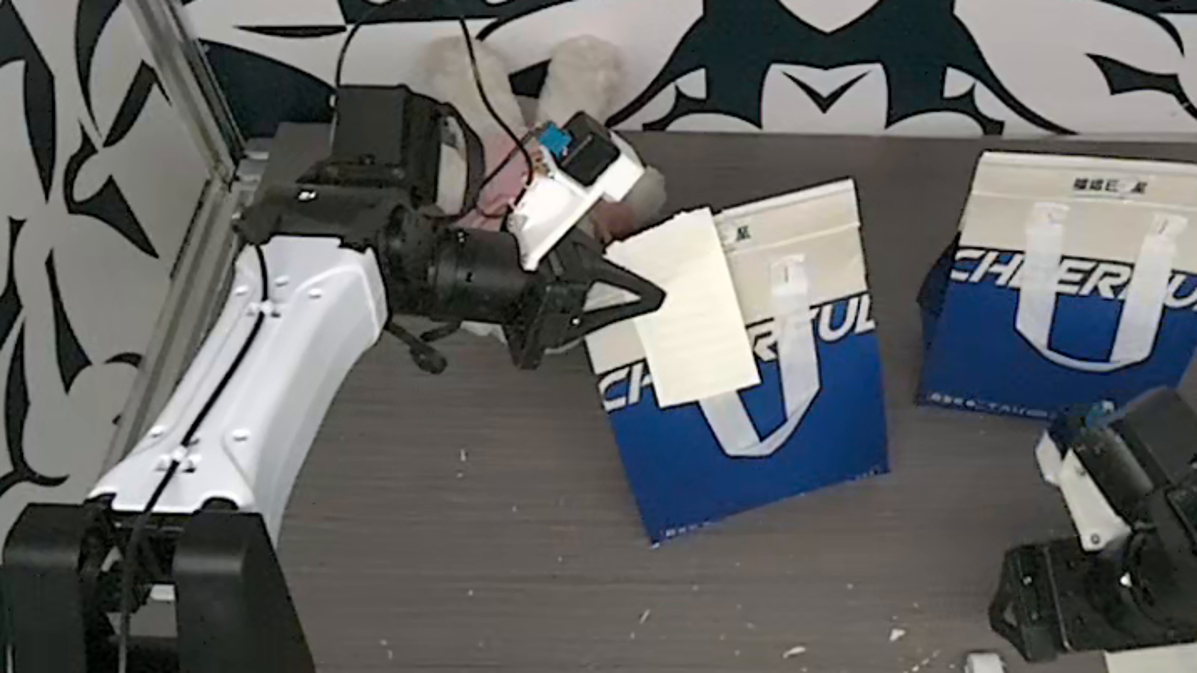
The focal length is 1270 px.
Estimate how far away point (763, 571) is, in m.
0.948
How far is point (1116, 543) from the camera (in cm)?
73.0
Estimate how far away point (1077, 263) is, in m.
0.908
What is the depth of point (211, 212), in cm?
124.1
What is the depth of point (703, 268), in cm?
81.8
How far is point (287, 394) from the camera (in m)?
0.544
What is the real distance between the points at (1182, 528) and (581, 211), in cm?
37.4
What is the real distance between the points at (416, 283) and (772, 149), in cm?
60.6
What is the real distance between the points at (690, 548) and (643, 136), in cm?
45.9
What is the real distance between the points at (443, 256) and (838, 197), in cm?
25.3
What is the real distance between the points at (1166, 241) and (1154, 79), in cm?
39.8
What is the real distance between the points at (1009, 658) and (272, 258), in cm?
58.0
